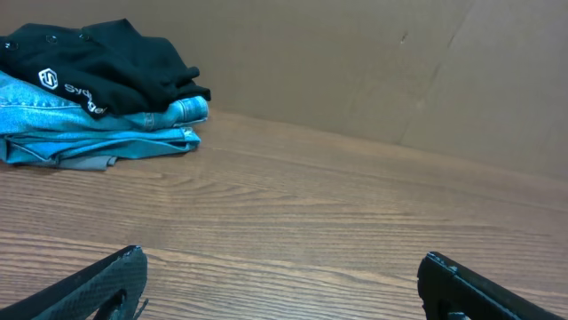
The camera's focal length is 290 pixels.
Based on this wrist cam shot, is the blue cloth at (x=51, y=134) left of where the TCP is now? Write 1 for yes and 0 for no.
1

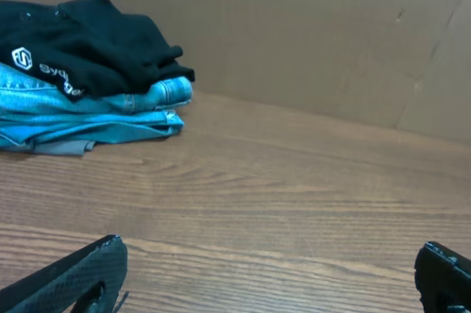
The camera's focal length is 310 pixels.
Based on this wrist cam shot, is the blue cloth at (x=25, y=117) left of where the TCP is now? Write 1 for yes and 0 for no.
1

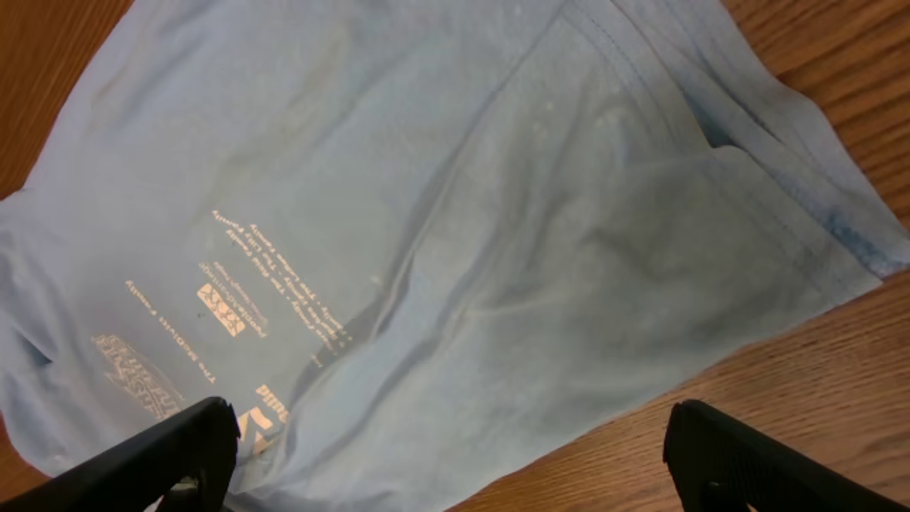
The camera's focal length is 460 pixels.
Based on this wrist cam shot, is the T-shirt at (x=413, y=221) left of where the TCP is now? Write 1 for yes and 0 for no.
1

